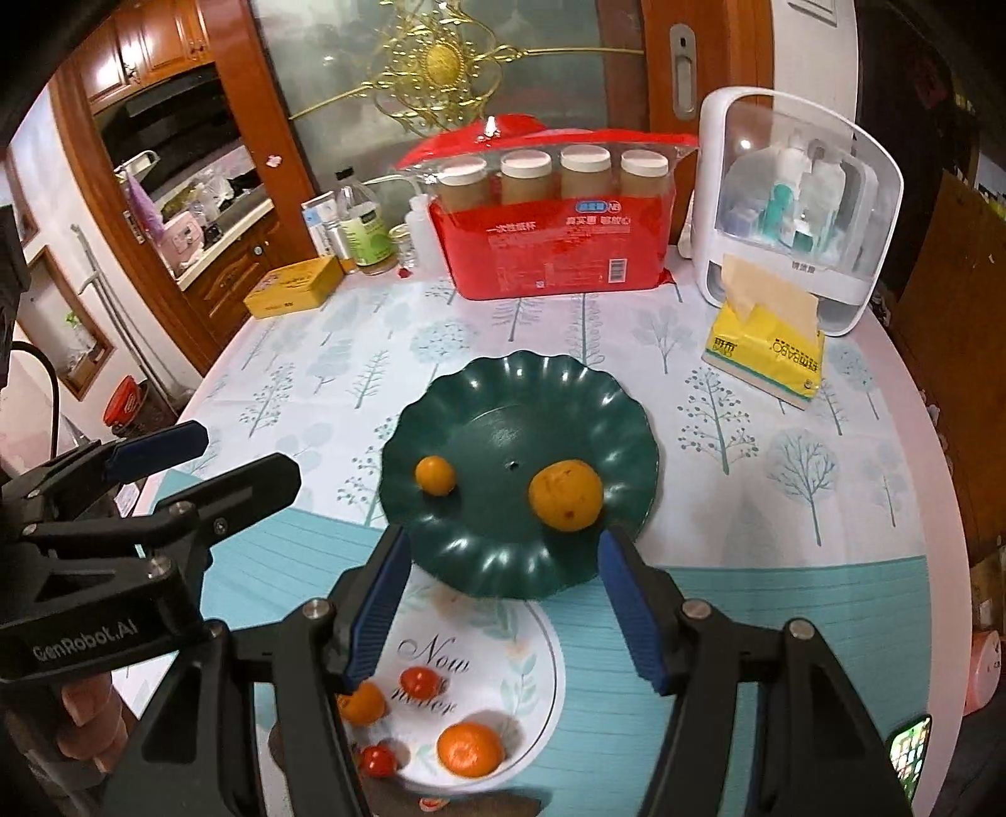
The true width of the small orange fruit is 4 cm.
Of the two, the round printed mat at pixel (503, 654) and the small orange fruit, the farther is the small orange fruit.
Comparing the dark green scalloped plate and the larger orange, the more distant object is the dark green scalloped plate.
